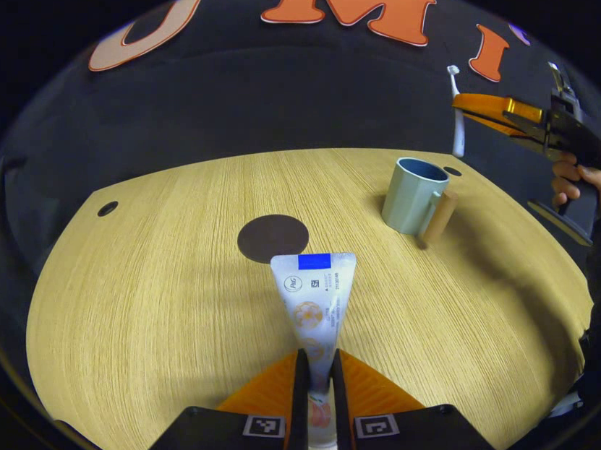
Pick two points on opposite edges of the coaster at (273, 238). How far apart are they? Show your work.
True size ≈ 11.1 cm
Edges: (238, 248), (305, 226)
Size in pixels = √((305 − 238)² + (248 − 226)²) = 71 px
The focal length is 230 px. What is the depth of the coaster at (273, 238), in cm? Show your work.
Depth = focal length × true size ÷ size in pixels = 230 × 11.1 ÷ 71 = 36.0 cm
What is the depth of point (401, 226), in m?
0.358
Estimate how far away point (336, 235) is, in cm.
35.2
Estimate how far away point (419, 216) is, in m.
0.336
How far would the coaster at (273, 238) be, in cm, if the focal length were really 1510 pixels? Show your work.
Depth = focal length × true size ÷ size in pixels = 1510 × 11.1 ÷ 71 = 236.1 cm
